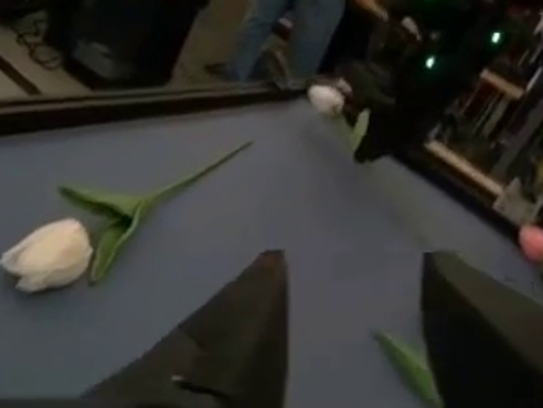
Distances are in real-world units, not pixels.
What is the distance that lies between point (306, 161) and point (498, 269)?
228 mm

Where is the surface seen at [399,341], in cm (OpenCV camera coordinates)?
(8.9, 9.5, 41.1)

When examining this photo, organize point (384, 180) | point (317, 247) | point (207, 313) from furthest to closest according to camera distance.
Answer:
point (384, 180) > point (317, 247) > point (207, 313)

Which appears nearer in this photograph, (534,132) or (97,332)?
(97,332)

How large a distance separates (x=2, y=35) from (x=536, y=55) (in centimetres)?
230.7

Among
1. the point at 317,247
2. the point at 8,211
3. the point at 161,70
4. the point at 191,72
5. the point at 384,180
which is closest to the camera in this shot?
the point at 8,211

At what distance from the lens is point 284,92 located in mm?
741

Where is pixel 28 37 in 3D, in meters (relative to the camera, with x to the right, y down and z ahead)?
(-1.067, -0.734, 2.626)

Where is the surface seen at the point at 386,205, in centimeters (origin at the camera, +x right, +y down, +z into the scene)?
(12.1, 0.2, 61.5)

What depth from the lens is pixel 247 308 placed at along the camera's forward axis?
0.081 m

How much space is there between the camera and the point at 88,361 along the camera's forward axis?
0.967 ft

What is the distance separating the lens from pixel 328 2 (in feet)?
8.618

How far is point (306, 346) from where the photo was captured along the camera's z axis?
0.373 meters

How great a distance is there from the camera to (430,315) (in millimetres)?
98

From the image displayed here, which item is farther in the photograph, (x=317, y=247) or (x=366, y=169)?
(x=366, y=169)

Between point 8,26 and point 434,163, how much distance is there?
2.429 metres

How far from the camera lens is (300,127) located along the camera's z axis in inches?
27.33

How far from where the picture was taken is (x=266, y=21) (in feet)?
9.114

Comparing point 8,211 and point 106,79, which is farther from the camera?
point 106,79

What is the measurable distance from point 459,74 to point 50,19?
2.498 metres

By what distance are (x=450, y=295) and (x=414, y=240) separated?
1.644 feet

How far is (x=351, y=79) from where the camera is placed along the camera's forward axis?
1.820 ft

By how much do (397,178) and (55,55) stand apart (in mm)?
2272
